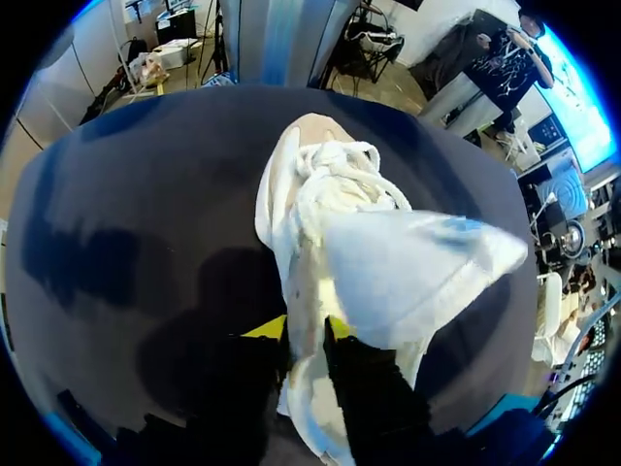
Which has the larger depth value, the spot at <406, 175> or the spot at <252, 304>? The spot at <406, 175> is the more distant one.
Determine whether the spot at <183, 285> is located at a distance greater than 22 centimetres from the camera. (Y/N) N.
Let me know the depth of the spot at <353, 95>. Depth: 136.8 centimetres.
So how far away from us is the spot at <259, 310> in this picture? Maybe 17.1 centimetres.
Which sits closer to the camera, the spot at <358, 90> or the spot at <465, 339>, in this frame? It looks like the spot at <465, 339> is nearer.
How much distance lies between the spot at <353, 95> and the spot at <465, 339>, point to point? It comes to 176.2 centimetres.
